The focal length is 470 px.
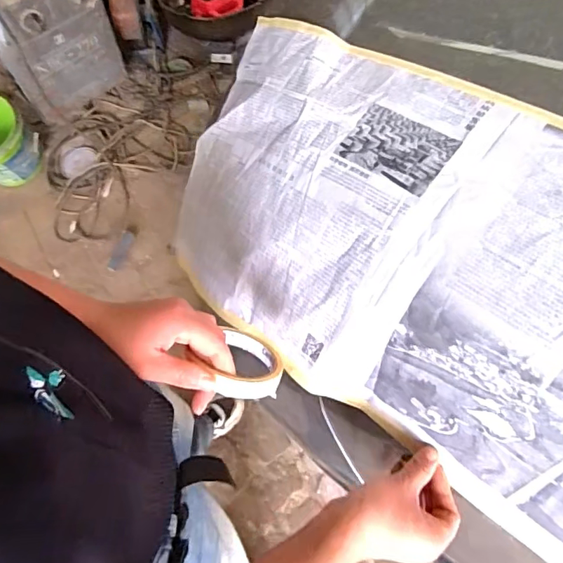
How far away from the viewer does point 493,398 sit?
16.36 inches

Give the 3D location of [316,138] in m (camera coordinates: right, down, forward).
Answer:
(0.039, -0.161, 0.517)

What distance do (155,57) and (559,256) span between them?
176.9cm

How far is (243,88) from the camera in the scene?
2.066ft

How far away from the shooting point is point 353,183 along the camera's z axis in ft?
1.58

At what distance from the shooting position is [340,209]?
18.98 inches

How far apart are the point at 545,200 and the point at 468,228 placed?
0.07 meters

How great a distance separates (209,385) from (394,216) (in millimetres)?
230

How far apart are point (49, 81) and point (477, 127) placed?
1.50m

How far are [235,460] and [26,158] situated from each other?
3.978 feet

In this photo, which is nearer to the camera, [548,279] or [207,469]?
[548,279]

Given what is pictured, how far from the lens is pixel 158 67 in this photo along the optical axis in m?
1.77

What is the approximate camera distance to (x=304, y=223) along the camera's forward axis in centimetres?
50.6

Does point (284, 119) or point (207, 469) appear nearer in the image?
point (207, 469)

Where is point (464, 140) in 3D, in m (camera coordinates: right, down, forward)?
(0.180, -0.141, 0.465)

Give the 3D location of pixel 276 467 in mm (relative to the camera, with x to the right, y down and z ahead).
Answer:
(-17, 477, 1308)

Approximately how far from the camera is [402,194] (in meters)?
0.46

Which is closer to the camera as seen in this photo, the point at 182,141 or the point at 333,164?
the point at 333,164

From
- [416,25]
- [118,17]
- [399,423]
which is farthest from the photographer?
[118,17]

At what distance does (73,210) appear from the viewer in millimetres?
1614

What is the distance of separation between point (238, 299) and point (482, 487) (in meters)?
0.30

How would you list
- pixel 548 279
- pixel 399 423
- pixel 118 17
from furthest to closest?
pixel 118 17 → pixel 399 423 → pixel 548 279

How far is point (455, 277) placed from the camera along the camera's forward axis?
42.1 centimetres
